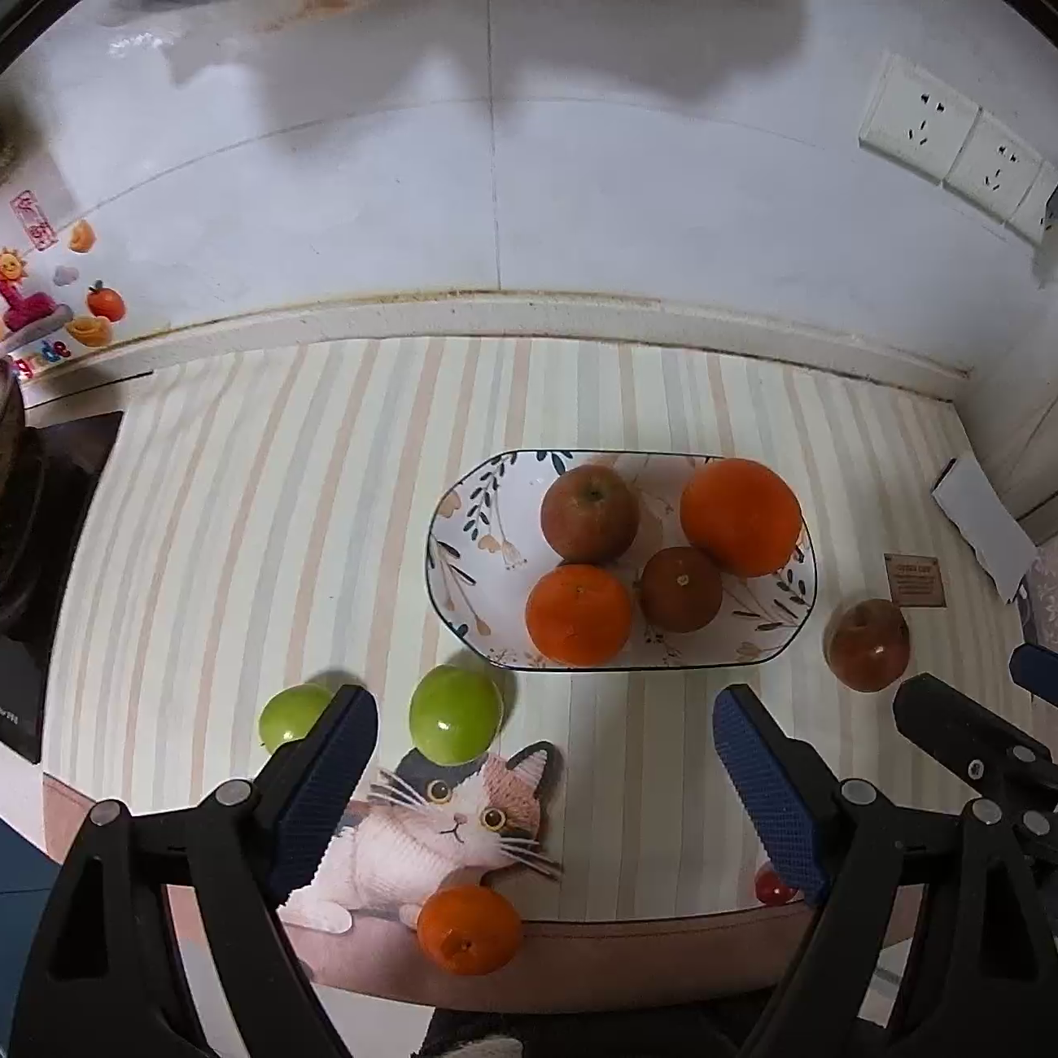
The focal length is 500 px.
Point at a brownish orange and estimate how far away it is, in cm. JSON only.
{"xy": [679, 588], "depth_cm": 29.1}
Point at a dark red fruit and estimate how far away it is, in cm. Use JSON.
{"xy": [867, 645], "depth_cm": 28.4}
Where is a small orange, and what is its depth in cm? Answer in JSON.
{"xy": [468, 930], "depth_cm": 22.1}
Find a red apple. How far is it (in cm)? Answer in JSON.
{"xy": [590, 513], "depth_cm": 30.0}
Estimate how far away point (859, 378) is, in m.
0.449
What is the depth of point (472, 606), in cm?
32.9
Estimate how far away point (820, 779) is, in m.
0.075
